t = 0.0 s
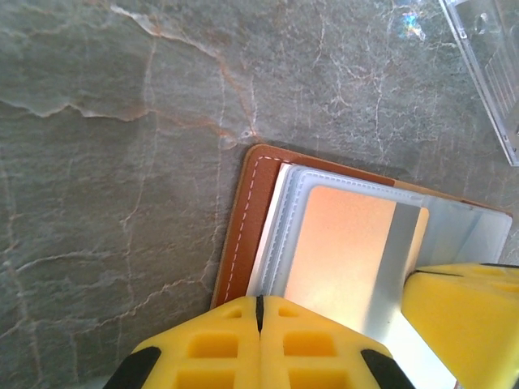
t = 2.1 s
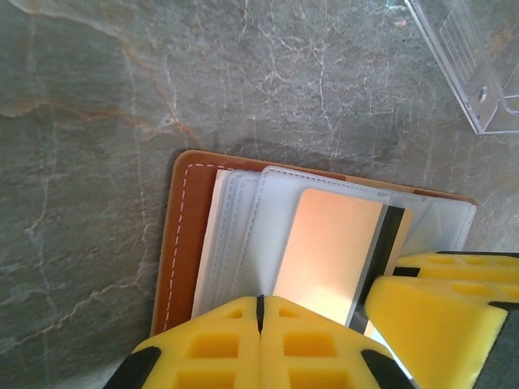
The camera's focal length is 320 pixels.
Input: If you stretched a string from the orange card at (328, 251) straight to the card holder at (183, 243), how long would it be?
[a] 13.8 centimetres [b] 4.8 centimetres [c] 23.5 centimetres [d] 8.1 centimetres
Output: b
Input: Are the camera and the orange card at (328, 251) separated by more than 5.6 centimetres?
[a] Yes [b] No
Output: a
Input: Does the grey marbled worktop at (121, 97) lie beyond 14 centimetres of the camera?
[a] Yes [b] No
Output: b
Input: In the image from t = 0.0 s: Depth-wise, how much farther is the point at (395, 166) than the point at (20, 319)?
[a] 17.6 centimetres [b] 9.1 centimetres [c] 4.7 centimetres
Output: c
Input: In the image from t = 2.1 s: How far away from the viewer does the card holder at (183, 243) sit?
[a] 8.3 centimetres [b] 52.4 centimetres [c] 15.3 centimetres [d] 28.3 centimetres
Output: a
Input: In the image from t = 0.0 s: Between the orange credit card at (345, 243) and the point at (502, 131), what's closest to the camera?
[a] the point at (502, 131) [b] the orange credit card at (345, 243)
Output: b
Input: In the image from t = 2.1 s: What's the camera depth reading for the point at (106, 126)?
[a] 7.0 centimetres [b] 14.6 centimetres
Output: a
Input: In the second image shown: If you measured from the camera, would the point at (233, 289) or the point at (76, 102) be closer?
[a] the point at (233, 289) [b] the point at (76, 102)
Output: b
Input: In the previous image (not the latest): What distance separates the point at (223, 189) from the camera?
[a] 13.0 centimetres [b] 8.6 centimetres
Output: b
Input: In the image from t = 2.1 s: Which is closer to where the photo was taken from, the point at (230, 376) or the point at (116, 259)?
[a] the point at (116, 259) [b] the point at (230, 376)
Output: b
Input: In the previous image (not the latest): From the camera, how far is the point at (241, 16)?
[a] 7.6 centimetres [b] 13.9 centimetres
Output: a
